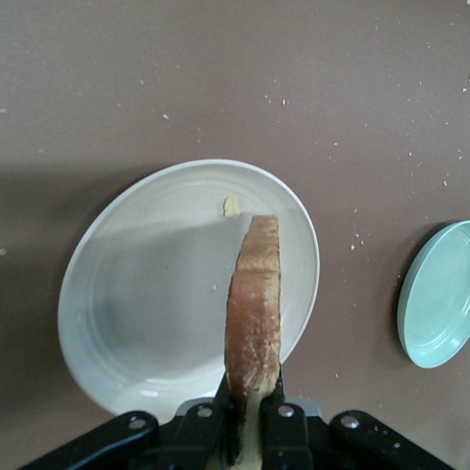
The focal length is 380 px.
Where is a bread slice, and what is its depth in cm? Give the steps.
Location: (253, 307)
Endpoints: (225, 342), (279, 342)
Span in pixels = 279 − 225 = 54 px
Real span ≈ 1.8 cm
Distance from the camera = focal length × real span / span in pixels = 380 × 1.8 / 54 = 12.7 cm
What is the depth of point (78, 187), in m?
0.232
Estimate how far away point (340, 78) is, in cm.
32.9
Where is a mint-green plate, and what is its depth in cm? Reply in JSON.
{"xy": [446, 286], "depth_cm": 50.2}
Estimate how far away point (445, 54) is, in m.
0.401
